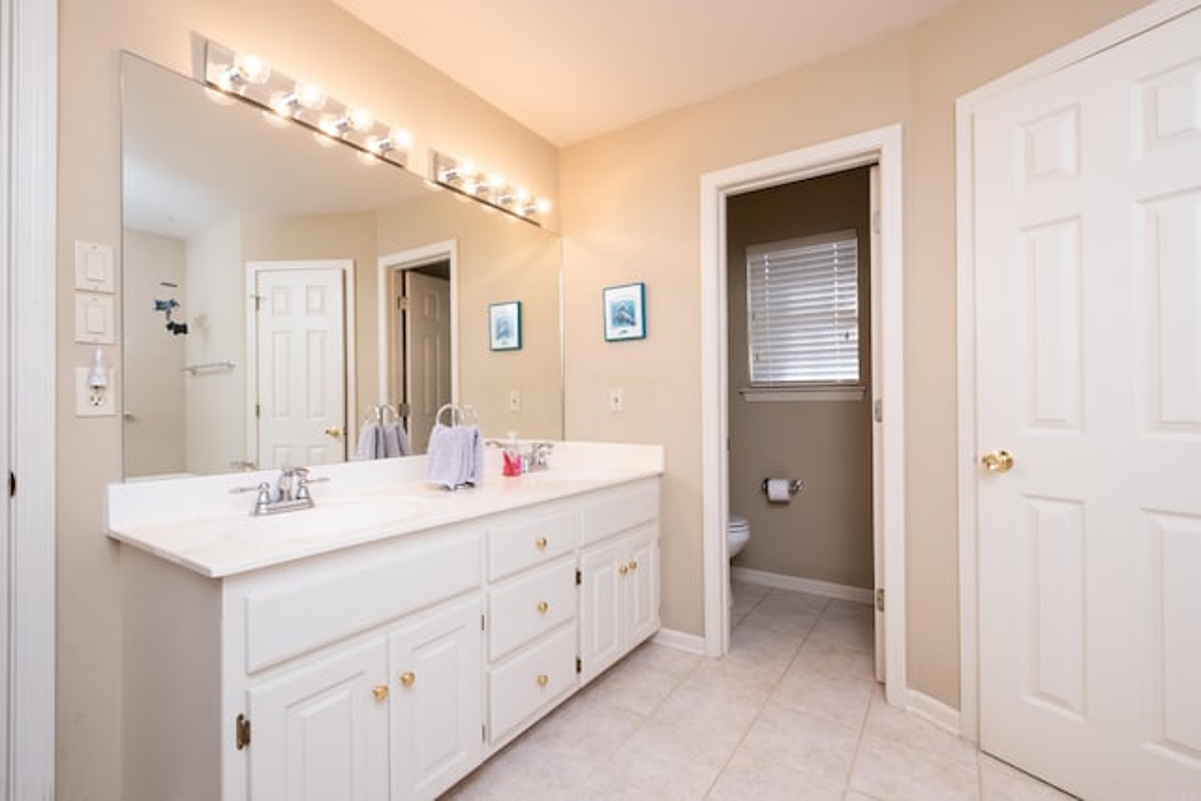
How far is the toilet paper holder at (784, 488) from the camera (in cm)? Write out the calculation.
Opposite edges: (761, 488), (801, 489)
True span ≈ 23.1 cm
Span in the image = √((801 - 761)² + (489 - 488)²) = 40 px
Focal length ≈ 540 px
Depth = focal length × true span / span in the image = 540 × 23.1 / 40 = 311.9 cm
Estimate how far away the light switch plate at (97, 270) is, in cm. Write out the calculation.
Opposite edges: (95, 242), (95, 292)
True span ≈ 11.6 cm
Span in the image = 292 - 242 = 50 px
Depth = focal length × true span / span in the image = 540 × 11.6 / 50 = 125.3 cm
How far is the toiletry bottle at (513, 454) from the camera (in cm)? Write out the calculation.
Opposite edges: (511, 432), (512, 477)
True span ≈ 19.0 cm
Span in the image = √((512 - 511)² + (477 - 432)²) = 45 px
Depth = focal length × true span / span in the image = 540 × 19.0 / 45 = 228.0 cm
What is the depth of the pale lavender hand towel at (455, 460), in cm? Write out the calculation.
Opposite edges: (456, 424), (456, 488)
True span ≈ 22.3 cm
Span in the image = 488 - 424 = 64 px
Depth = focal length × true span / span in the image = 540 × 22.3 / 64 = 188.2 cm
